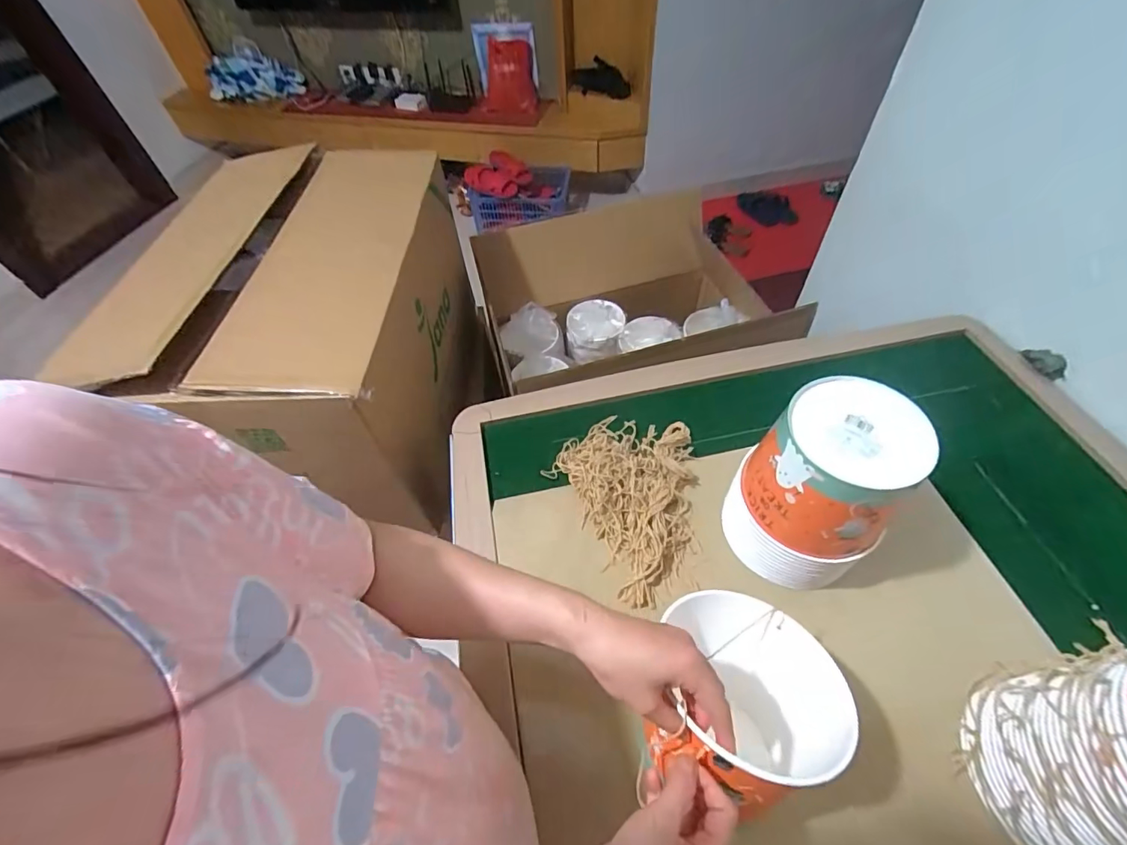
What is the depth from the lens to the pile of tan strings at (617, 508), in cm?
67.7
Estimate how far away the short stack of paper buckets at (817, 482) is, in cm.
54.4
